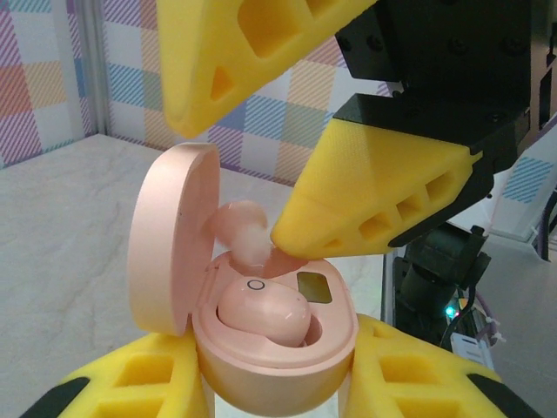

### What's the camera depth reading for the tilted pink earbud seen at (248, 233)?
From the lens, the tilted pink earbud seen at (248, 233) is about 10.2 centimeters away.

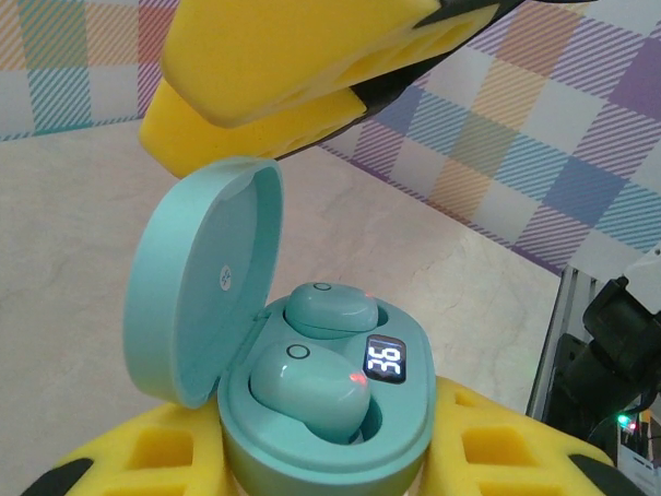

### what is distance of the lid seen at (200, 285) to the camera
Looking through the camera, the lid seen at (200, 285) is about 7.1 centimeters away.

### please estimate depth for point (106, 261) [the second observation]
Point (106, 261) lies at roughly 43.8 centimeters from the camera.

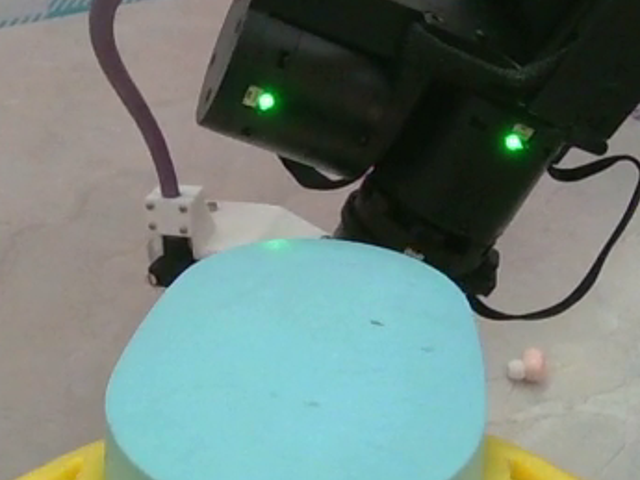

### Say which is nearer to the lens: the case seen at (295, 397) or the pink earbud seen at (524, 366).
Between the case seen at (295, 397) and the pink earbud seen at (524, 366), the one more in the foreground is the case.

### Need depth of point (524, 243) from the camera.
Point (524, 243) appears at a camera distance of 55.6 centimeters.

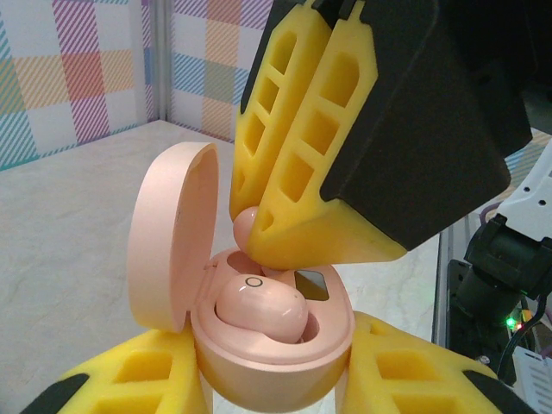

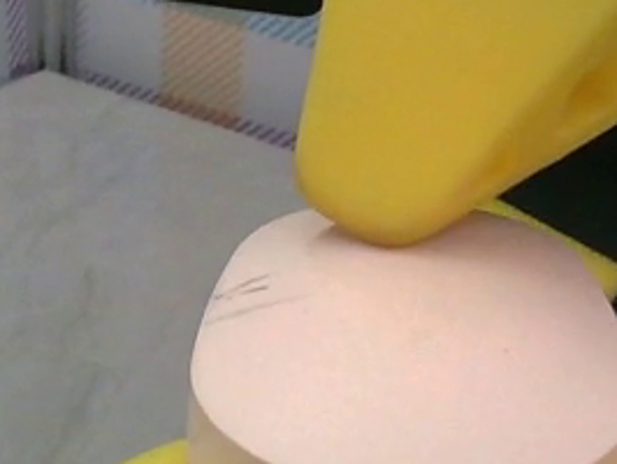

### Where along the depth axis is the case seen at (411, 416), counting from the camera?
The case seen at (411, 416) sits 7.1 centimeters from the camera.

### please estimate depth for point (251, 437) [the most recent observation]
As far as I can tell, point (251, 437) is 7.0 centimeters from the camera.

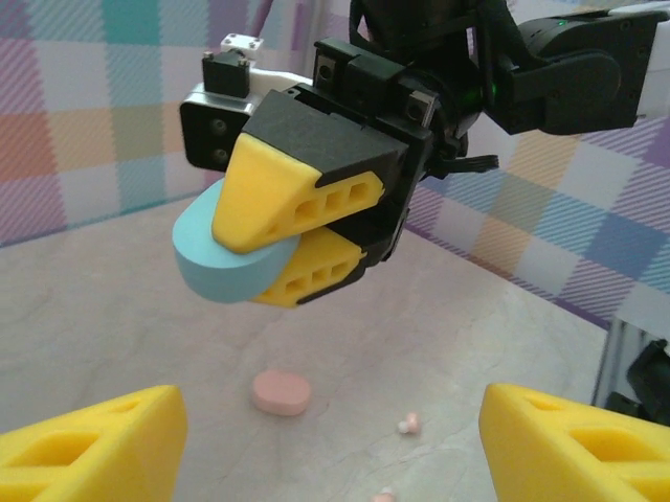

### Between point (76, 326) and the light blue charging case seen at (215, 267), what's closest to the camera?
Depth-wise, of point (76, 326) and the light blue charging case seen at (215, 267), the nearer is the light blue charging case seen at (215, 267).

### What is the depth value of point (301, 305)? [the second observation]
Point (301, 305) is at a depth of 8.8 centimeters.

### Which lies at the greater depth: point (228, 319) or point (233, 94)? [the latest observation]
Of point (228, 319) and point (233, 94), the one farther from the camera is point (228, 319).

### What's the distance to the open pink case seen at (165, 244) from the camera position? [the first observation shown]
As far as I can tell, the open pink case seen at (165, 244) is 5.6 centimeters from the camera.

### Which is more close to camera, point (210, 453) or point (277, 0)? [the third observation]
Depth-wise, of point (210, 453) and point (277, 0), the nearer is point (210, 453).

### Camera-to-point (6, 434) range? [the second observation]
Relative to the camera, point (6, 434) sits at a depth of 28.5 centimeters.

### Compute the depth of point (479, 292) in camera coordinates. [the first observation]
The image puts point (479, 292) at a depth of 52.9 centimeters.

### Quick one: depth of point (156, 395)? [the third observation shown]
Relative to the camera, point (156, 395) sits at a depth of 7.2 centimeters.

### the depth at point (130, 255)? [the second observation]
The range from the camera to point (130, 255) is 45.5 centimeters.

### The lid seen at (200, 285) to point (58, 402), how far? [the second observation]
Measured in 3D, the distance from the lid seen at (200, 285) to point (58, 402) is 31.9 centimeters.

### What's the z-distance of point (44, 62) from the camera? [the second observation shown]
The camera sees point (44, 62) at a depth of 58.1 centimeters.

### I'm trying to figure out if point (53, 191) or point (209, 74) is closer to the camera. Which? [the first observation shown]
Between point (209, 74) and point (53, 191), the nearer to the camera turns out to be point (209, 74).

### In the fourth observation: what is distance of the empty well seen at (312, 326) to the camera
The camera is separated from the empty well seen at (312, 326) by 7.6 centimeters.

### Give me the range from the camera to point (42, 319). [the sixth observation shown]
The distance from the camera to point (42, 319) is 46.1 centimeters.

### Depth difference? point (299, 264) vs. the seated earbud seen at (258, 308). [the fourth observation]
How much farther point (299, 264) is than the seated earbud seen at (258, 308) from the camera: 2.1 centimeters.

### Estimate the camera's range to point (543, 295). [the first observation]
From the lens, point (543, 295) is about 54.3 centimeters away.

